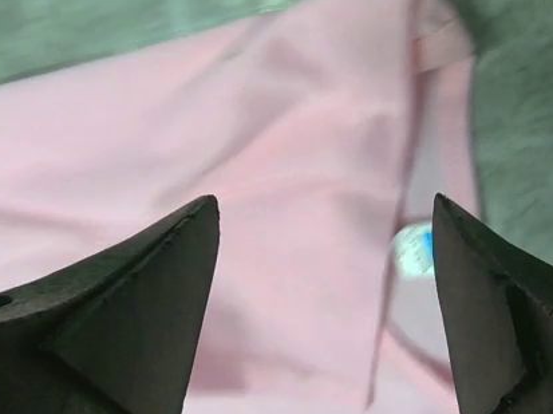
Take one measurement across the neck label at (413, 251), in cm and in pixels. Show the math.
Physical size ~ 2.6 cm
Edges: (413, 224), (413, 278)
Size in the image = 278 - 224 = 54 px
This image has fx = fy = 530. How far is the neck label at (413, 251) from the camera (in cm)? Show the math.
Depth = focal length * physical size / size in the image = 530 * 2.6 / 54 = 25.5 cm
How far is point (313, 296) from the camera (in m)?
0.254
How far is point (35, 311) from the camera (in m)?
0.069
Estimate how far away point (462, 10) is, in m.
0.207
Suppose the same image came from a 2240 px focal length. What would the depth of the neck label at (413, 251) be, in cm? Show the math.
Depth = focal length * physical size / size in the image = 2240 * 2.6 / 54 = 107.9 cm
